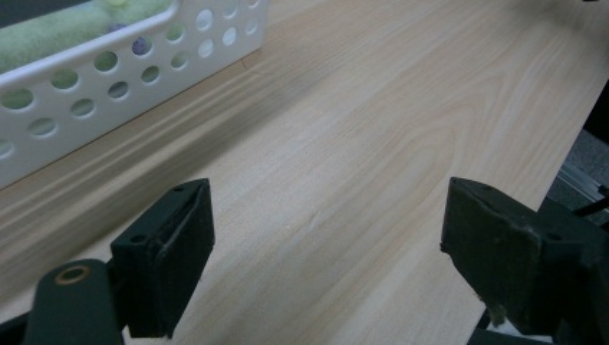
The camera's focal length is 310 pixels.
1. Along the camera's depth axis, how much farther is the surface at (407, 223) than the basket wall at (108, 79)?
about 29 mm
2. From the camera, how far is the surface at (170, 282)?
about 66 mm
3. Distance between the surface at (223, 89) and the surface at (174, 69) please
about 29 mm
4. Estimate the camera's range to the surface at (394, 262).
about 138 mm
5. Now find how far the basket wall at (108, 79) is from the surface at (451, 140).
about 175 mm
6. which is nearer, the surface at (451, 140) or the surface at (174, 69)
the surface at (174, 69)
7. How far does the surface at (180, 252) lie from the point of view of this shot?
about 70 mm
